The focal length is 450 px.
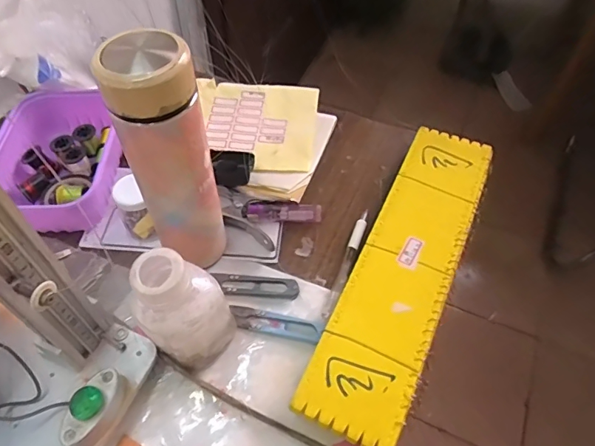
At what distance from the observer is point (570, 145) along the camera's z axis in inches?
52.99

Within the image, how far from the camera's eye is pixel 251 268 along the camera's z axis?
0.442 meters

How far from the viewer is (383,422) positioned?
13.35 inches

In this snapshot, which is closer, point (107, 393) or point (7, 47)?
point (107, 393)

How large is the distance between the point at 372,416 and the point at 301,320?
0.100 meters

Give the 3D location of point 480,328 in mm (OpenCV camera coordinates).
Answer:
(426, 249, 1089)

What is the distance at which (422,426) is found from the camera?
991 mm

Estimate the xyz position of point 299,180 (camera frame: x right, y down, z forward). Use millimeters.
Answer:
(2, -48, 503)

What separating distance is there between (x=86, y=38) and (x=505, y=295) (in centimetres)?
123.9

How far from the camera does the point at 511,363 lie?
1.068 m

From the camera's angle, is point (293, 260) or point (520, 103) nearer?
point (293, 260)

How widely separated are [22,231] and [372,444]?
0.279 meters

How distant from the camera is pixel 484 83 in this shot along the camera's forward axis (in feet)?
5.238

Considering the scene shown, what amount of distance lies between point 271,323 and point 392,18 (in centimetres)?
160.6

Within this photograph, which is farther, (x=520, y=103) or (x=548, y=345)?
(x=520, y=103)

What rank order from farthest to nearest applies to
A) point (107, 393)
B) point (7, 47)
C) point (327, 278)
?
point (7, 47), point (327, 278), point (107, 393)

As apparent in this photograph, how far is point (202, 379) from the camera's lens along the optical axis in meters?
0.377

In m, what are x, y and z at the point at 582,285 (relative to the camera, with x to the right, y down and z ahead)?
(0.732, 0.161, 1.218)

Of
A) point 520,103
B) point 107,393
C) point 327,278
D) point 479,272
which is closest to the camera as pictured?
point 107,393

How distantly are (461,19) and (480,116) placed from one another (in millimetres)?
349

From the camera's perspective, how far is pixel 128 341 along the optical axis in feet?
1.225

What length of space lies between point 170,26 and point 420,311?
2.474 ft

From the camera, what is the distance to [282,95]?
582 mm
